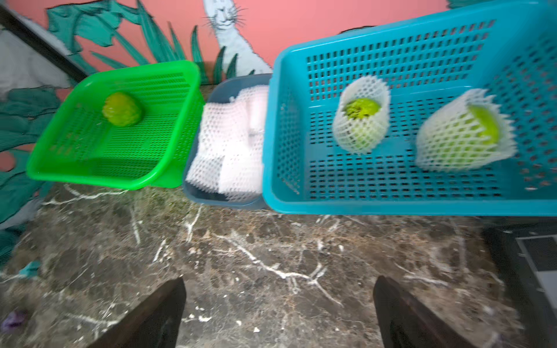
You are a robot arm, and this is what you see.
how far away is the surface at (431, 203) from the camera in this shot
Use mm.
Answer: 188 mm
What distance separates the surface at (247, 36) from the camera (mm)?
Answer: 413 mm
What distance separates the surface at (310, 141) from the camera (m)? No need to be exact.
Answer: 0.36 m
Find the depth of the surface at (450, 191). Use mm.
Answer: 278 mm
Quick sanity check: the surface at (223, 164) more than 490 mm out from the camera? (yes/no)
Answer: No
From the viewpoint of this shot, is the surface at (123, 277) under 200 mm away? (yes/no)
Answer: No
